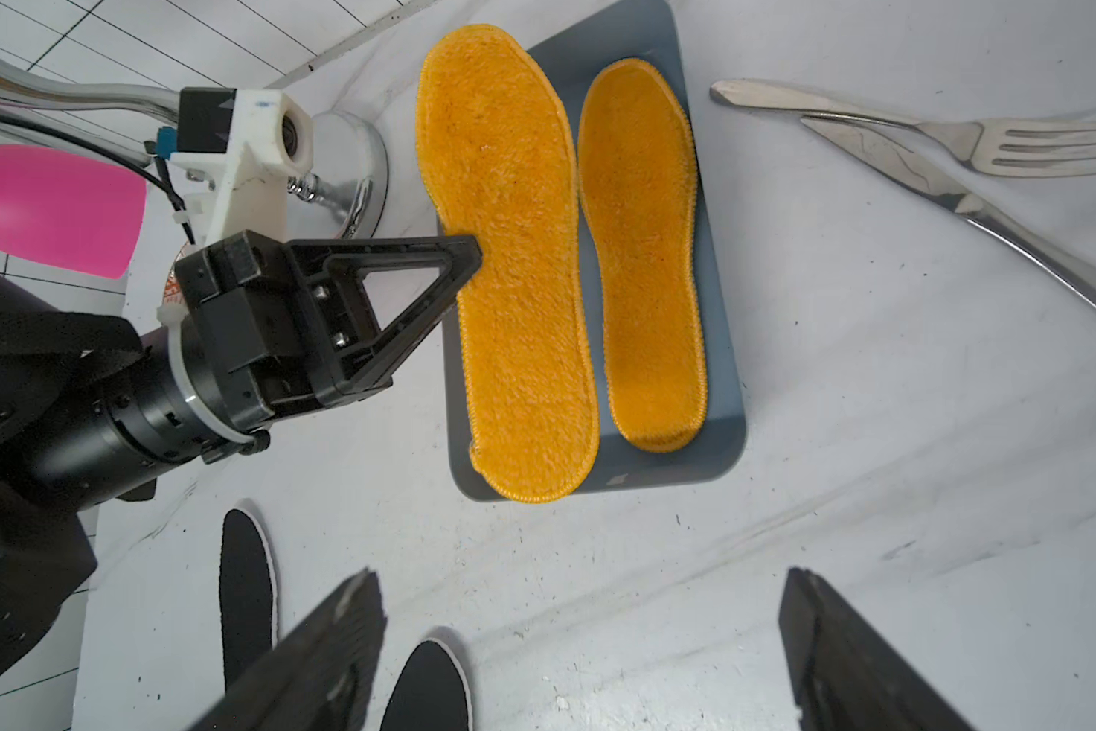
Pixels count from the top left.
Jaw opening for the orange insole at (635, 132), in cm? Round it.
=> ~6cm
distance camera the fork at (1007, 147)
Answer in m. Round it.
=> ~0.24m
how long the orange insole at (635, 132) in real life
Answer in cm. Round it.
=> ~24cm
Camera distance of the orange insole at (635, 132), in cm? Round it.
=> ~32cm
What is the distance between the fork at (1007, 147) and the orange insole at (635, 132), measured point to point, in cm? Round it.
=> ~19cm
